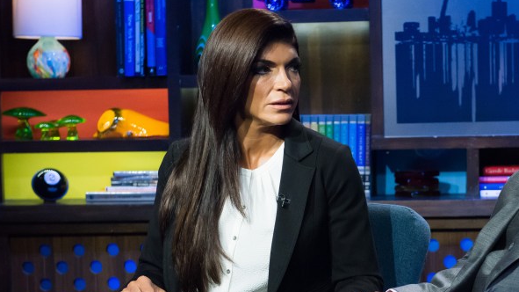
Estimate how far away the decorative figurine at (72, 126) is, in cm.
382.8
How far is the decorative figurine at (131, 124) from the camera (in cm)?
382.4
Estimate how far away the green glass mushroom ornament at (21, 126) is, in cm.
380.7
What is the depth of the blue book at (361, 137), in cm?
368.0
